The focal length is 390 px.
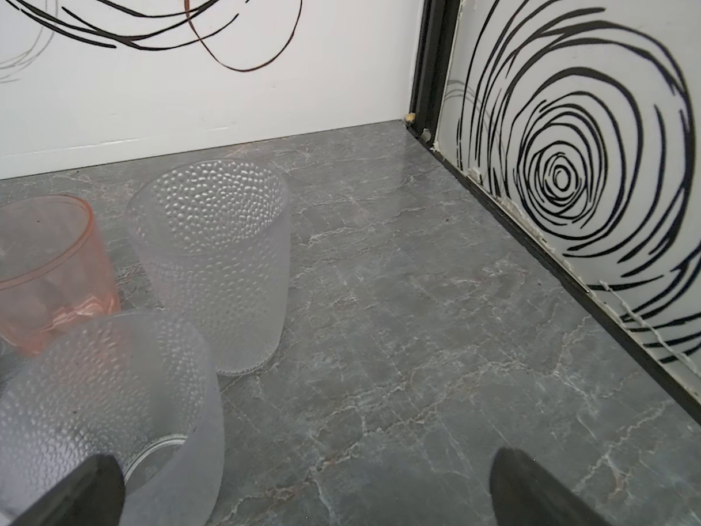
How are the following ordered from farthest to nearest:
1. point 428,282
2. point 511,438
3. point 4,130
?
point 4,130 → point 428,282 → point 511,438

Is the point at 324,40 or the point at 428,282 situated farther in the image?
the point at 324,40

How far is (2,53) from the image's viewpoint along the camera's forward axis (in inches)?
13.52

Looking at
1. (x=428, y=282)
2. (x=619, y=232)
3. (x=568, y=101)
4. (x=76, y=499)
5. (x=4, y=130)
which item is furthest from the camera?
(x=4, y=130)

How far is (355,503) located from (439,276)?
0.507 ft

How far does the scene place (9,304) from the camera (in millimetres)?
169

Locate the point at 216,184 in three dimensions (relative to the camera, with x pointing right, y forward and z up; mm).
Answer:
(-72, 196, 39)

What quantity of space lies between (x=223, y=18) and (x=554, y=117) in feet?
1.096

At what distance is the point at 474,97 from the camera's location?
0.445m

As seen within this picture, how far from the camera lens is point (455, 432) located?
0.208 m

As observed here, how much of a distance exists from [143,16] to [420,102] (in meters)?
0.326

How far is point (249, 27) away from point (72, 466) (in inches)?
16.01

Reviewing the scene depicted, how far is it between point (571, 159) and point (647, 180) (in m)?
0.063

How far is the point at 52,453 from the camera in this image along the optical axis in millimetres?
133

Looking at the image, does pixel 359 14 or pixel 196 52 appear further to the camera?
pixel 359 14

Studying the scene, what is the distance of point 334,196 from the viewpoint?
35.8 cm

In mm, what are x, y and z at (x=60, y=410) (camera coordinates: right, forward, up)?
(-113, 139, -53)

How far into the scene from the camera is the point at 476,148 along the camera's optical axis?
0.456m

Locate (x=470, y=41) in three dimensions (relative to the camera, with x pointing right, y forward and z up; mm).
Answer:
(127, 433, 225)

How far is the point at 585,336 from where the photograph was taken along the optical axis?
25.6 centimetres

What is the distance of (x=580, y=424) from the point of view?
0.707 feet

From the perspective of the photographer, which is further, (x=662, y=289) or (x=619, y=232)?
(x=619, y=232)

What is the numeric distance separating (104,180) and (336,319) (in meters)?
0.291
